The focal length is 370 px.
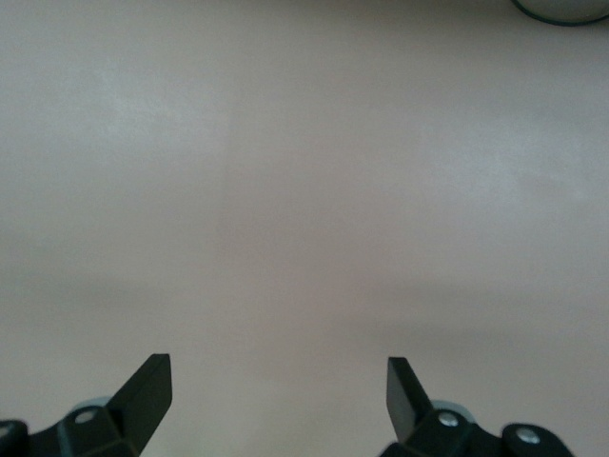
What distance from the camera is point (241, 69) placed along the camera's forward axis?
550 millimetres

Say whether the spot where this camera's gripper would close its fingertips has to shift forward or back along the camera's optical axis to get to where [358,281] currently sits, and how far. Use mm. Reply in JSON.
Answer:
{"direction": "forward", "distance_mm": 434}

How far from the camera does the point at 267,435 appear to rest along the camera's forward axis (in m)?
0.630

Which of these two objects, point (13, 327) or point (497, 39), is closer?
point (497, 39)

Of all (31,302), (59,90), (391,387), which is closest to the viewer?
(391,387)

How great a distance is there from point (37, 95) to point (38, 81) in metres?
0.021

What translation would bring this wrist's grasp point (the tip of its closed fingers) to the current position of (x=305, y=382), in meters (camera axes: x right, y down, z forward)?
(0.009, 0.197, 0.455)

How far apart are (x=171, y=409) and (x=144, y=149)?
1.416 ft

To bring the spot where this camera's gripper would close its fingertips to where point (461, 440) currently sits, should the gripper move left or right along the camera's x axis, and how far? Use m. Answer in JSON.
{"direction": "right", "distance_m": 0.052}

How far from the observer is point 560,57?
0.560 meters

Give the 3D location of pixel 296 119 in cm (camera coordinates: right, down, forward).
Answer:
(-1.6, -16.9, 56.2)

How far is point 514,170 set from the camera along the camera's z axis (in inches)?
22.86

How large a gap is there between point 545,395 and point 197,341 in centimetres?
60.4

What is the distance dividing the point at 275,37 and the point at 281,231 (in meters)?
0.292

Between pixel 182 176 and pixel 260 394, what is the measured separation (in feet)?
1.252

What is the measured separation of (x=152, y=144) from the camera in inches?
22.11

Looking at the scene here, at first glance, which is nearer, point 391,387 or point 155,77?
point 391,387

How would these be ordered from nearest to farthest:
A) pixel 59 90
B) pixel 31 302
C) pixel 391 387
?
pixel 391 387
pixel 59 90
pixel 31 302

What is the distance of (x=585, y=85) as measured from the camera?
56.6 cm

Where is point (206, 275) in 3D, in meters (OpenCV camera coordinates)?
(-0.162, 0.073, 0.590)

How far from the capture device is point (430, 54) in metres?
0.554

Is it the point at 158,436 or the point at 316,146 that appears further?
the point at 158,436

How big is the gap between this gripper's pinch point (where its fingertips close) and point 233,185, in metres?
0.440

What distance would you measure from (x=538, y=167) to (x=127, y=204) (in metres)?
0.652

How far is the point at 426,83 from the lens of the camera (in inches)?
22.03

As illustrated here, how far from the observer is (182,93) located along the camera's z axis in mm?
553

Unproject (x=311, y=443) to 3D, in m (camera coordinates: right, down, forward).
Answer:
(0.008, 0.369, 0.633)
